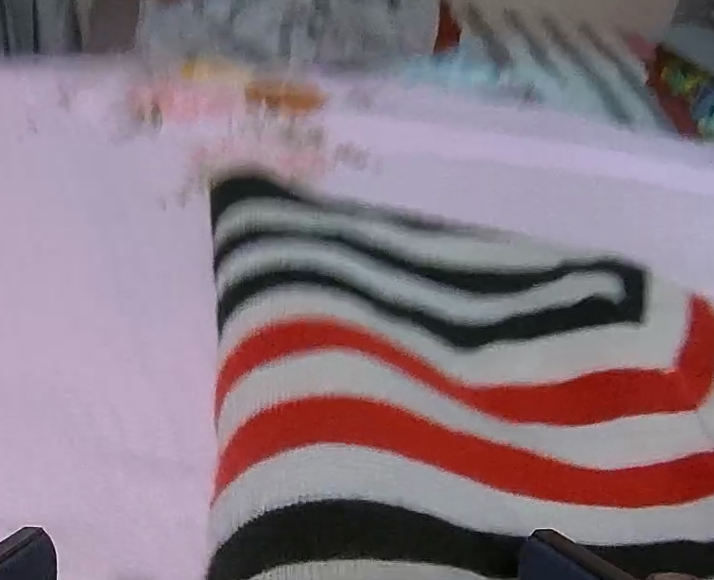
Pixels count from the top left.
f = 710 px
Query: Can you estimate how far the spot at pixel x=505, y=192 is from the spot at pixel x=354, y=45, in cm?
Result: 85.0 cm
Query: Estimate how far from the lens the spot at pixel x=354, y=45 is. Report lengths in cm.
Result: 114.9 cm
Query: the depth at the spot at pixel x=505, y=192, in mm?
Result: 381 mm
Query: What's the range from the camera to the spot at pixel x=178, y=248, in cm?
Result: 30.7 cm
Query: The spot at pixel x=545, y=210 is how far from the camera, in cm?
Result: 37.2 cm
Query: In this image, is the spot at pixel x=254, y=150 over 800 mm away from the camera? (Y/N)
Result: N
